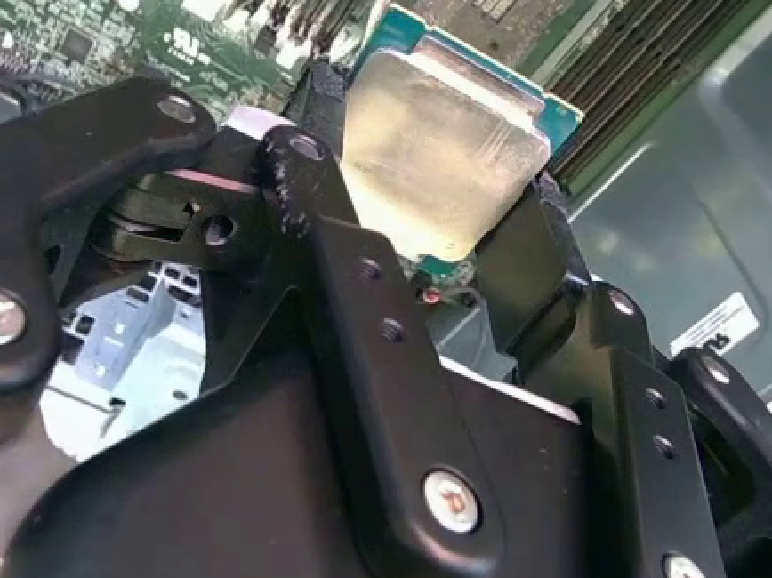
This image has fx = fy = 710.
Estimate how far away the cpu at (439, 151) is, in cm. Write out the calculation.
Physical span ≈ 4.2 cm
Endpoints: (345, 96), (518, 198)
Span in the image = √((518 - 345)² + (198 - 96)²) = 201 px
Depth = focal length × physical span / span in the image = 710 × 4.2 / 201 = 14.8 cm
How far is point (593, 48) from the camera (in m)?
0.284
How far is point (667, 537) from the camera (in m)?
0.071
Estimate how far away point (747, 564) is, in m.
0.093
